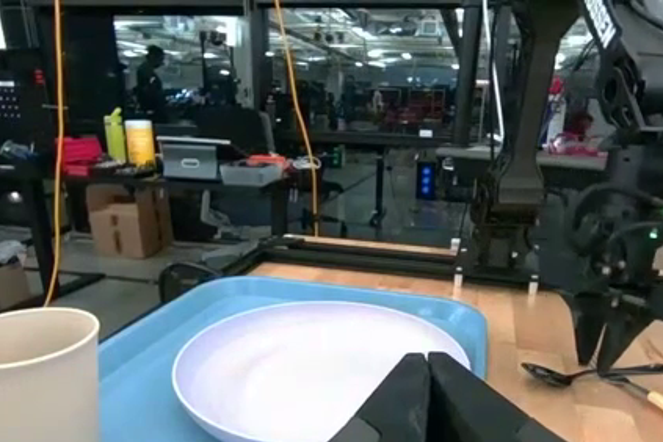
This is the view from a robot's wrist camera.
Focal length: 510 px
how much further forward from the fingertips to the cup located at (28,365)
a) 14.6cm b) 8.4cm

a)

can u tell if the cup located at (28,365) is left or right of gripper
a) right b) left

b)

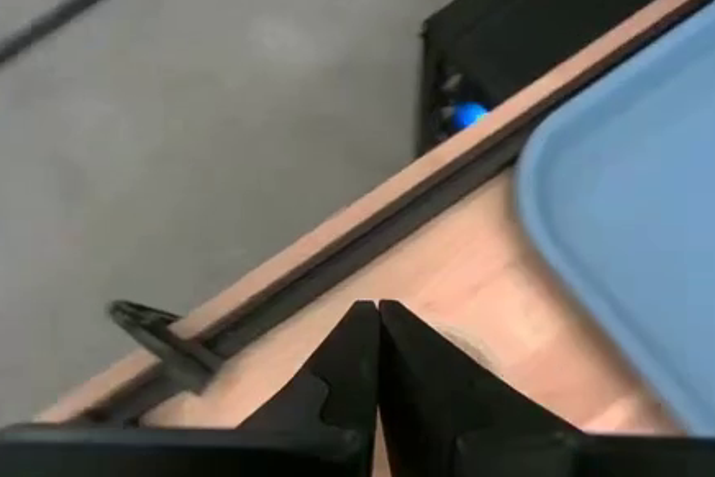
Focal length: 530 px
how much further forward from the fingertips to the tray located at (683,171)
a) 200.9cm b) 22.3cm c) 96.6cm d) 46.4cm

b)

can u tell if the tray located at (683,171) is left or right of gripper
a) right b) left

a)

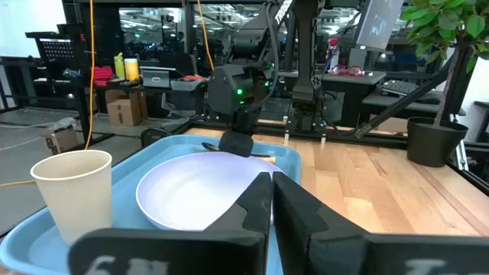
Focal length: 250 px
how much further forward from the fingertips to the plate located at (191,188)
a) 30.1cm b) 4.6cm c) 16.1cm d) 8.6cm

a)

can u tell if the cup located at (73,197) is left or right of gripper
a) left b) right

a)

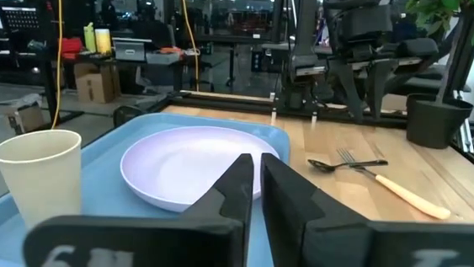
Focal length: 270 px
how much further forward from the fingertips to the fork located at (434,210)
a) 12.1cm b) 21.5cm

b)

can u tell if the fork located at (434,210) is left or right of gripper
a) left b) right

b)

